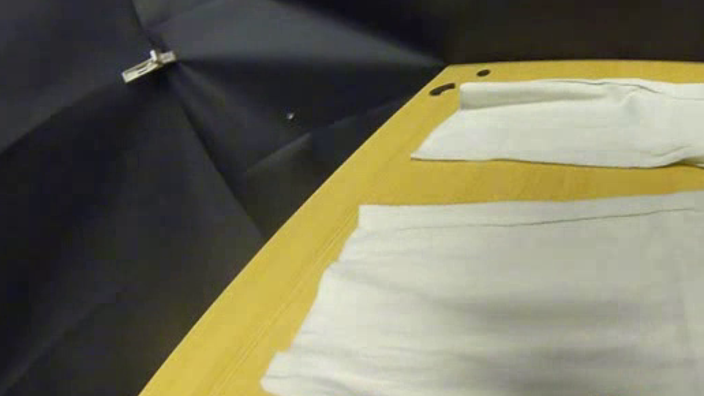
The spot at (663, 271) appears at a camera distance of 10 in.
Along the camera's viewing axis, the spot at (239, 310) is 16 in out.
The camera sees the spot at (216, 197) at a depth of 31 in.
